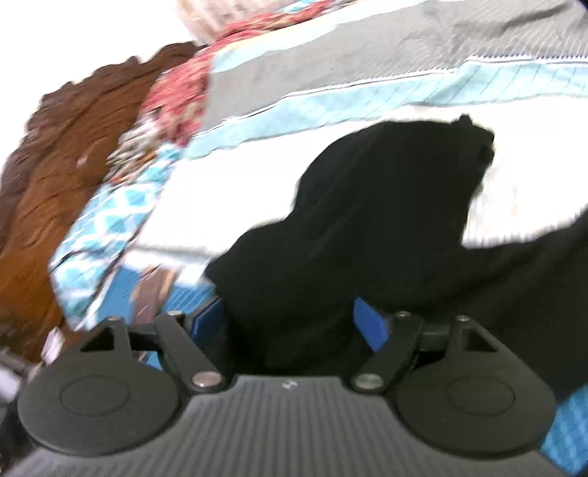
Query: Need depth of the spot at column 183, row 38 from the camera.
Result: It's roughly 1121 mm from the lens.
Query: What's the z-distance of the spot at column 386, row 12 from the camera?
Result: Roughly 414 mm from the viewpoint.
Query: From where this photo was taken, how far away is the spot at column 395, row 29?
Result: Its depth is about 388 mm.
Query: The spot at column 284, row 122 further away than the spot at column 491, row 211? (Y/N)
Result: Y.
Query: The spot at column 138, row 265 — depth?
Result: Estimated at 511 mm.
